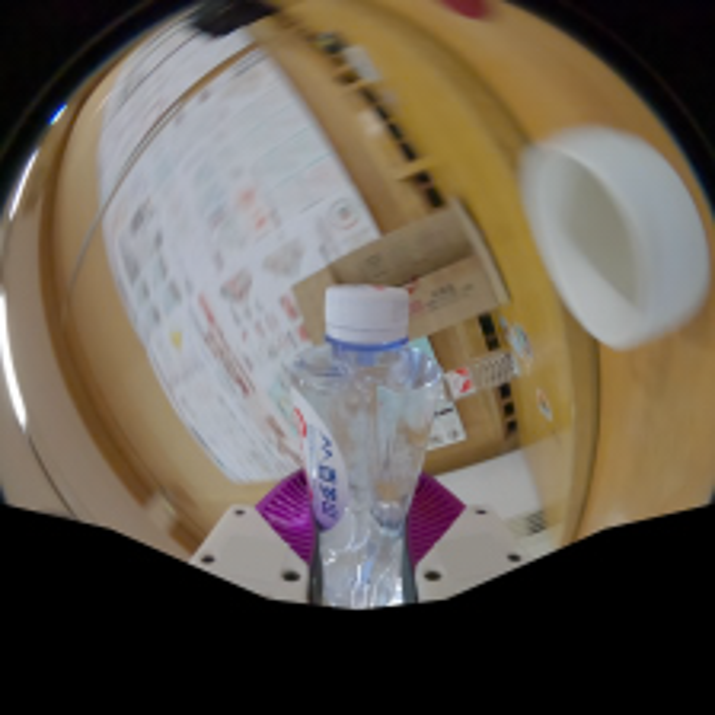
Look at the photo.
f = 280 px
The distance from the camera to the spot at x=205, y=279 is 33 inches.
The camera depth at the spot at x=359, y=221 is 27 inches.
The z-distance from the camera to the spot at x=419, y=138 is 17 inches.
In this photo, of the wooden table at x=544, y=384 and the spot at x=435, y=314, the more distant one is the spot at x=435, y=314.
The actual distance between the wooden table at x=544, y=384 and the spot at x=359, y=221 is close to 23 inches.
Measured from the camera, the spot at x=563, y=352 is 10 inches away.
From the camera's viewpoint, the farther of the spot at x=592, y=339 and the spot at x=563, y=263 is the spot at x=592, y=339.
